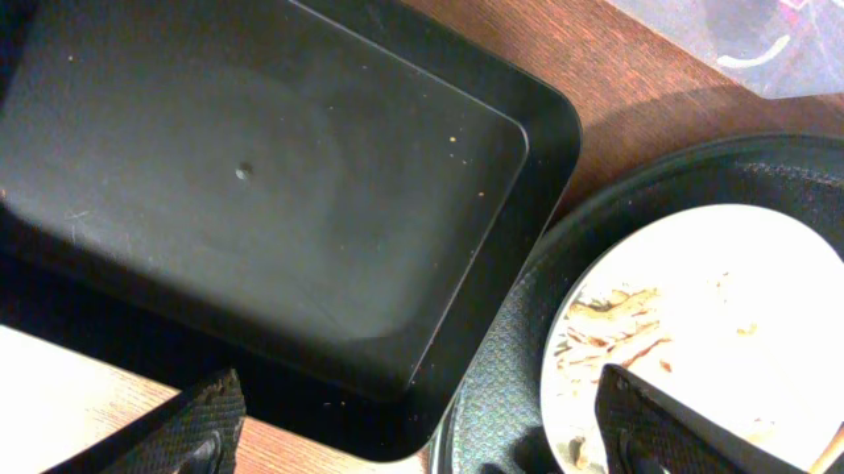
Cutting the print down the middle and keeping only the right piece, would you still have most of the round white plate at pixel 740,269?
yes

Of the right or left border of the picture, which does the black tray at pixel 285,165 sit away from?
right

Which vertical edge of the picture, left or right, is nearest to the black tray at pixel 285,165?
left

